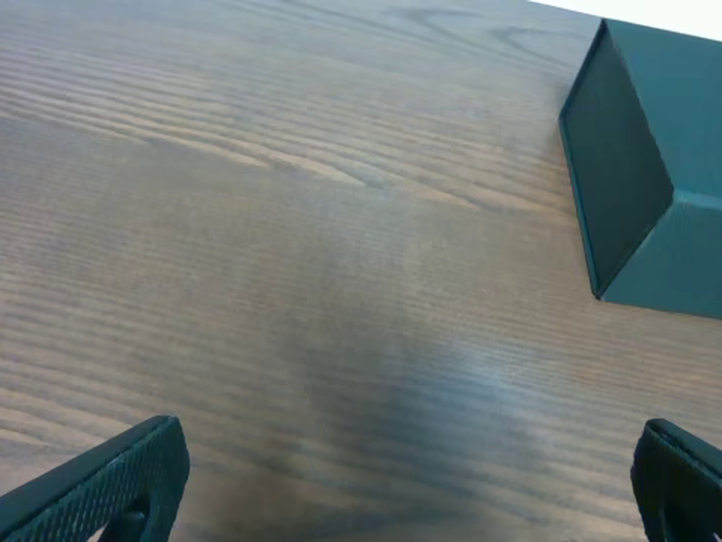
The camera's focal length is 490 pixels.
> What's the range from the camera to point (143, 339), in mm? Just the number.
236
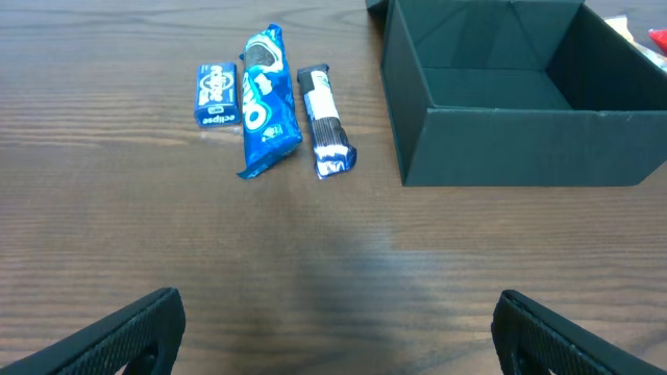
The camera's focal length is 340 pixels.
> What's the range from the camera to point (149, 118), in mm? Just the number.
324
